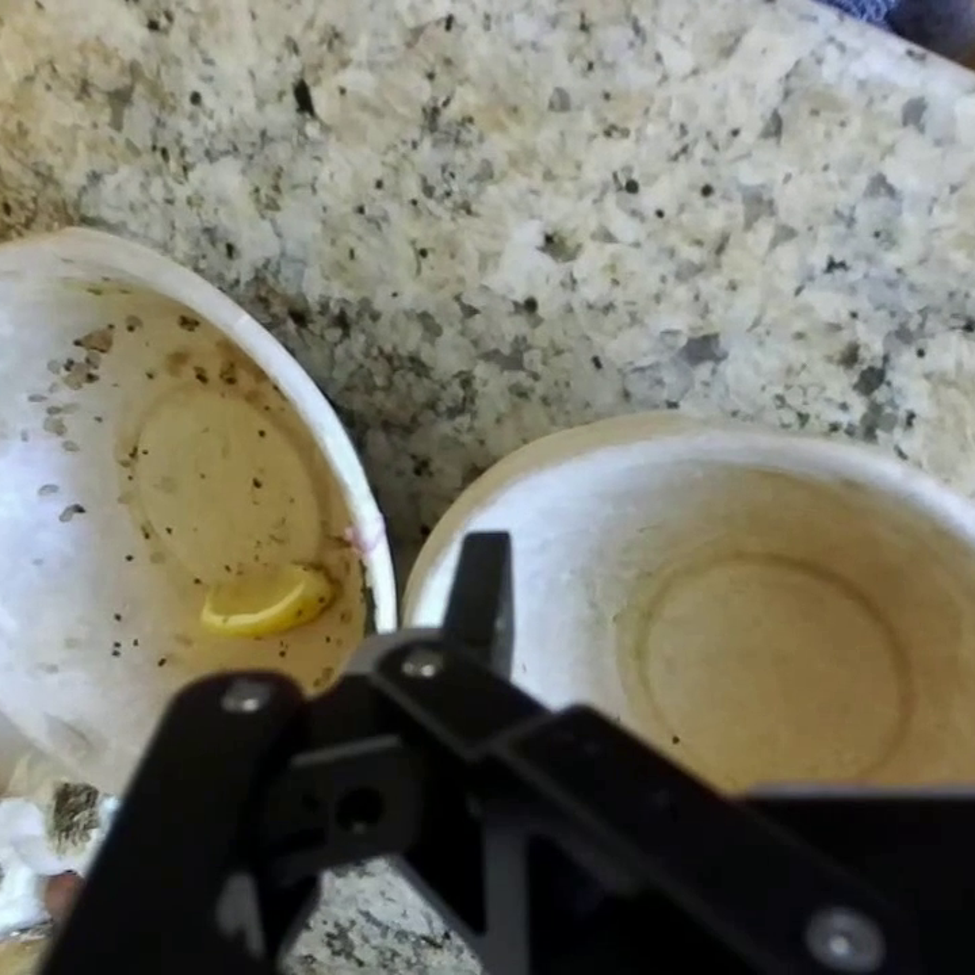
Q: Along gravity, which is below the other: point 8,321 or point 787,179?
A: point 787,179
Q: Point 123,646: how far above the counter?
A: 0.03 meters
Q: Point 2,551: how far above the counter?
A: 0.04 meters
